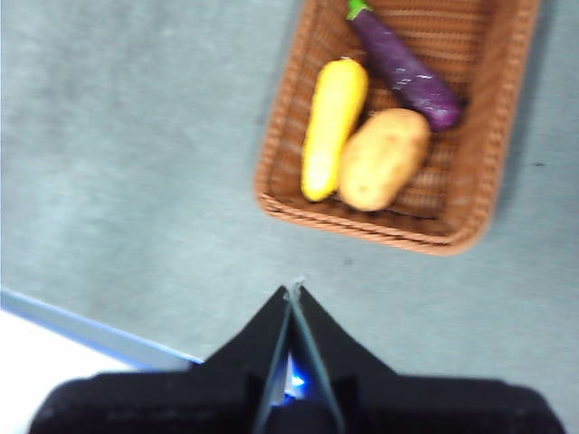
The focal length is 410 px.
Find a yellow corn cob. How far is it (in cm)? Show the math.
Position in the image: (340, 92)
Edges: (313, 201), (348, 59)
Apparent size = sqrt((348 - 313)**2 + (201 - 59)**2) = 146 px
Actual size ~ 13.1 cm
Distance from the camera = focal length * actual size / apparent size = 410 * 13.1 / 146 = 36.8 cm
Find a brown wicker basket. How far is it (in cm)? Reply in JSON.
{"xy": [473, 41], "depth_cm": 38.3}
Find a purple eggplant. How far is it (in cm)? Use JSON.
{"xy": [421, 89], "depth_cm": 33.9}
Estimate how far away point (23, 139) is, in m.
0.52
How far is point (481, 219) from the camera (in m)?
0.30
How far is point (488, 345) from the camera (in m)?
0.34
